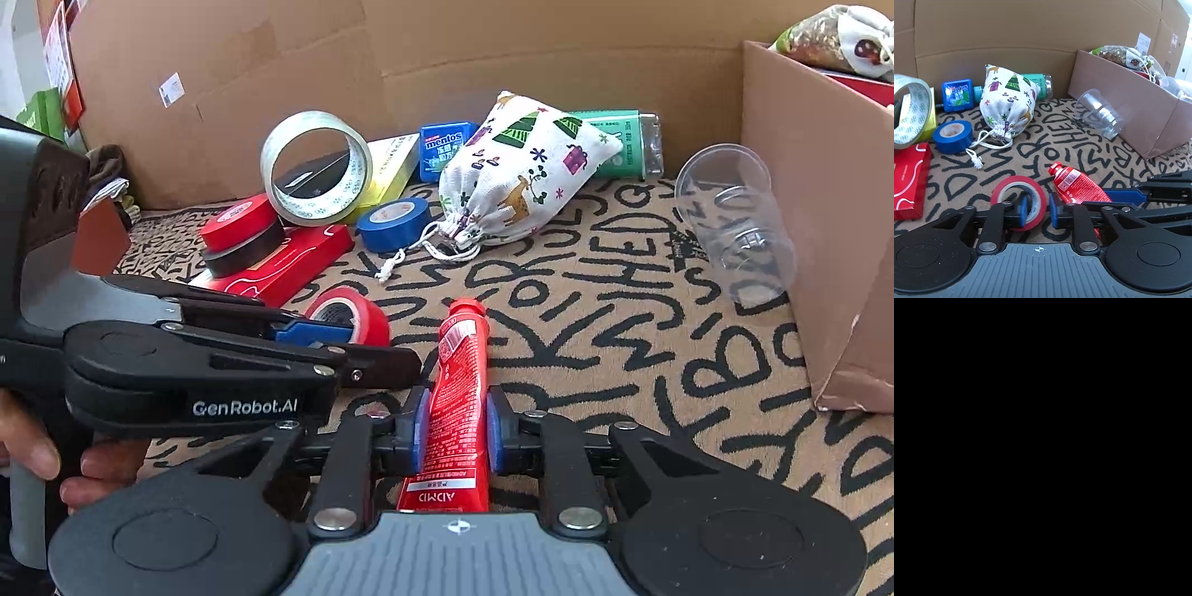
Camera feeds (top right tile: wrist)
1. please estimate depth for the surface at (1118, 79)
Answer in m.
Around 0.272 meters
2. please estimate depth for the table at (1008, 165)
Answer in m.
Around 0.204 meters
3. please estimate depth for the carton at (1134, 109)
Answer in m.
Around 0.256 meters
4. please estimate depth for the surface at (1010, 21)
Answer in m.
Around 0.258 meters
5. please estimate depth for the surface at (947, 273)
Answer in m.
Around 0.037 meters
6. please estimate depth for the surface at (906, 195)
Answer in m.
Around 0.122 meters
